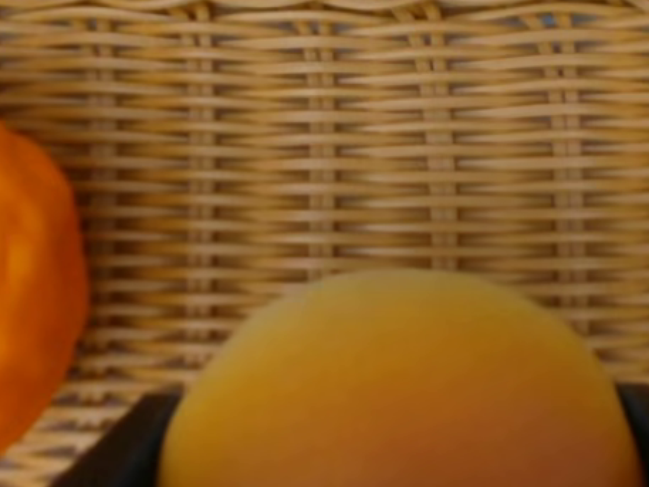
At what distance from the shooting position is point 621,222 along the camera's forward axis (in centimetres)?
19.9

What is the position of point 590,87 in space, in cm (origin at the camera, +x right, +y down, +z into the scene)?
(6.2, -3.7, 19.8)

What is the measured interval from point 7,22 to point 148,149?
44 mm

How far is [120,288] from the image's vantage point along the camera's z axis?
8.09 inches

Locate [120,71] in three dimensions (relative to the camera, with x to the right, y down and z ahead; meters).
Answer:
(-0.048, -0.040, 0.204)

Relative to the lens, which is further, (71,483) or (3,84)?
(3,84)

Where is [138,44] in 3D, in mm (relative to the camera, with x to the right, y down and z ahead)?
(-44, -47, 203)

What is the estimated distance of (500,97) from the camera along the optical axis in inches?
7.84

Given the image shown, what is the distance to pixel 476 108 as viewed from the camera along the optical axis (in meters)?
0.200

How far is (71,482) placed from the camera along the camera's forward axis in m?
0.104

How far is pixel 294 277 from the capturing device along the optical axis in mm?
204

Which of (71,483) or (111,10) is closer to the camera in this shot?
(71,483)

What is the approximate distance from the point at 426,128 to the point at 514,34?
0.030 meters

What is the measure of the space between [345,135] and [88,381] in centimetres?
8.4

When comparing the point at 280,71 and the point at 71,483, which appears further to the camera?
the point at 280,71

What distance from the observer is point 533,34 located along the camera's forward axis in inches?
7.77

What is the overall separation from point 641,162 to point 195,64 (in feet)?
0.353

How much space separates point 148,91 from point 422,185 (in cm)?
6.8

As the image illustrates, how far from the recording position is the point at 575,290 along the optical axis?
200mm

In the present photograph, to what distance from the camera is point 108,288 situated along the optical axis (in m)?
0.205

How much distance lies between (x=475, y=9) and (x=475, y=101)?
2.1cm
